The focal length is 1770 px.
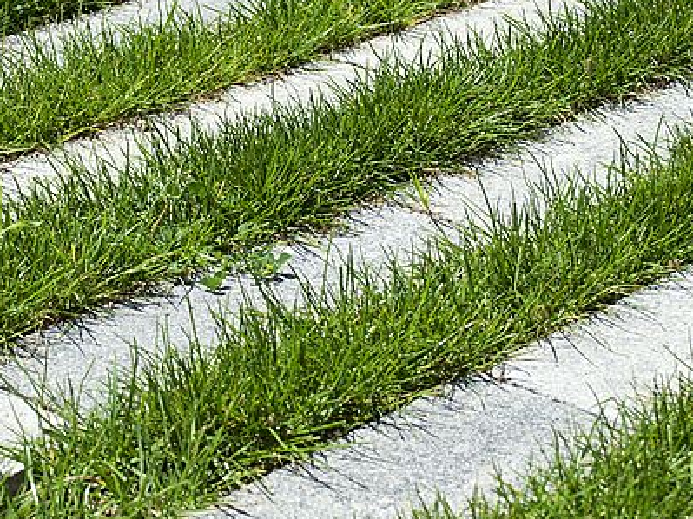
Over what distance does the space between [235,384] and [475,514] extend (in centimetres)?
47

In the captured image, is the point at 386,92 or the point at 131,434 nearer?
the point at 131,434

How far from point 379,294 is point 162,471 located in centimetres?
59

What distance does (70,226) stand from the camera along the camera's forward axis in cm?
316

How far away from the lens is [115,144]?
11.8ft

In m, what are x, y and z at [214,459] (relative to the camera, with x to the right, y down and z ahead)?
(-0.19, 0.29, 2.60)

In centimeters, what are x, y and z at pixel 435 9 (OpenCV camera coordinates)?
(21, -61, 434)

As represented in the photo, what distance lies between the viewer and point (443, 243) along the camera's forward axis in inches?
126

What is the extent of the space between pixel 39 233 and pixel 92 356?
0.33m

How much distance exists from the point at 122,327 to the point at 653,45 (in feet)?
5.32

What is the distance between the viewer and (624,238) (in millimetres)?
3202

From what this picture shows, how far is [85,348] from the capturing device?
2.90 m

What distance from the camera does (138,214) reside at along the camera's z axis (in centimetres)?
323

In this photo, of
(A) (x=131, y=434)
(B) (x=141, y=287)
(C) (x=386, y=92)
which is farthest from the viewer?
(C) (x=386, y=92)

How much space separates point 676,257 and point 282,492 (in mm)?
1023

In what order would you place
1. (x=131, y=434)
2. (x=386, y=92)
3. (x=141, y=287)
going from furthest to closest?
(x=386, y=92) > (x=141, y=287) > (x=131, y=434)

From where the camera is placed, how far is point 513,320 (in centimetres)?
298

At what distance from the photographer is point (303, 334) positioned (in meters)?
2.85

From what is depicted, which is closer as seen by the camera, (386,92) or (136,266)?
(136,266)

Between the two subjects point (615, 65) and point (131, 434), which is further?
point (615, 65)

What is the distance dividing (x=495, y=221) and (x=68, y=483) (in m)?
1.07

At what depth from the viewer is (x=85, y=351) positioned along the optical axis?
2.89 meters

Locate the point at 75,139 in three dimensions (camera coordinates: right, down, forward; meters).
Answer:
(-0.56, -0.25, 3.61)
